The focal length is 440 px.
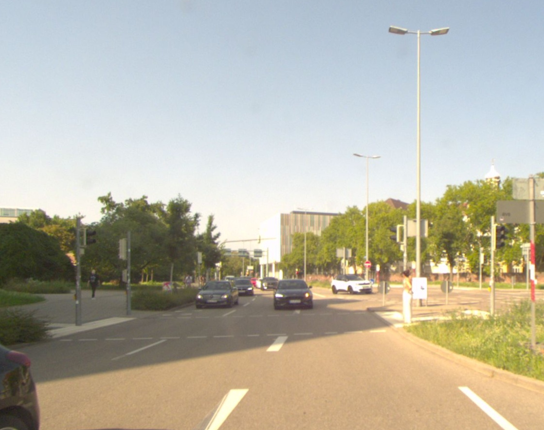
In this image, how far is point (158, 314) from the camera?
2053cm

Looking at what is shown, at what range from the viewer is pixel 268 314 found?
18.9m

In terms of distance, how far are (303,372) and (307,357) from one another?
140cm

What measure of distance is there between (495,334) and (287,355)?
4.21 metres

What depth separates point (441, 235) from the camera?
5999 cm

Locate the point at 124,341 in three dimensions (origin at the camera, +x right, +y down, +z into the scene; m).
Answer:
(-3.97, 3.49, 12.49)

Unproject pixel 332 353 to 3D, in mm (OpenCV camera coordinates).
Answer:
(1286, 2917, 8967)

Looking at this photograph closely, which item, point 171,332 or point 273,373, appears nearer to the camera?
point 273,373

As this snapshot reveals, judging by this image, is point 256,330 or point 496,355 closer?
point 496,355

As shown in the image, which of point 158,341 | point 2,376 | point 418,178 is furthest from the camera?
point 418,178

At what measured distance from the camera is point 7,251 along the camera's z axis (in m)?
42.4

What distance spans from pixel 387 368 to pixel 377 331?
503cm

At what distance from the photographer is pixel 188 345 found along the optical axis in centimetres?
1113

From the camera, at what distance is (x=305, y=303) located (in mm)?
19993

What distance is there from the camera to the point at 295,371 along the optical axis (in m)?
7.52

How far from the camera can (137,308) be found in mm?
21651

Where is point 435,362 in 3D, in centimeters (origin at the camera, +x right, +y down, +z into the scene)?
(306, 272, 763)

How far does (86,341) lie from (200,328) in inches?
132

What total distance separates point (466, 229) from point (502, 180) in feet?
38.8

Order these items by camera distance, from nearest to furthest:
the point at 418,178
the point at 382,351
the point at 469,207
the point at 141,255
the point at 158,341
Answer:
the point at 382,351 → the point at 158,341 → the point at 418,178 → the point at 141,255 → the point at 469,207

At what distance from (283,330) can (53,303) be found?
53.7 feet

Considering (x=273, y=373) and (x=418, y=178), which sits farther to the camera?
(x=418, y=178)

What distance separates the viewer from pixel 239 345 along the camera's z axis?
10718 millimetres
